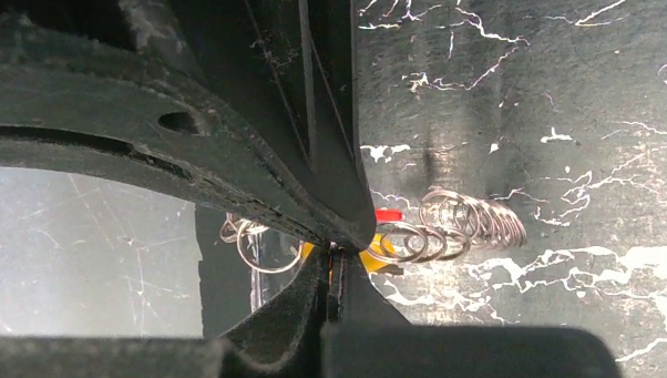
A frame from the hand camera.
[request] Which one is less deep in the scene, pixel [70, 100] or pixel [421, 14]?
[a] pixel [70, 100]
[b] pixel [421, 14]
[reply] a
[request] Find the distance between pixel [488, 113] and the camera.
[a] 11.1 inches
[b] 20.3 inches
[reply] a
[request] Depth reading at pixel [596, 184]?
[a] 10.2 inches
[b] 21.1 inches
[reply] a
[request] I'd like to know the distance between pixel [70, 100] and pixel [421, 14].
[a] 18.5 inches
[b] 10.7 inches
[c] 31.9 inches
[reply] b
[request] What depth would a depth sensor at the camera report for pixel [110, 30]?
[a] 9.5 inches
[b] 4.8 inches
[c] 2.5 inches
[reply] c
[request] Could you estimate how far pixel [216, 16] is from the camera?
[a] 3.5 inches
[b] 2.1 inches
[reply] a
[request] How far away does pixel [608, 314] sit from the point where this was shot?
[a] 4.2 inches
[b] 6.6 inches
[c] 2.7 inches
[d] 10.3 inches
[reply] d
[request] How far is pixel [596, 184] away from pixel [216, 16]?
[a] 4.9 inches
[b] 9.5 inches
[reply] b
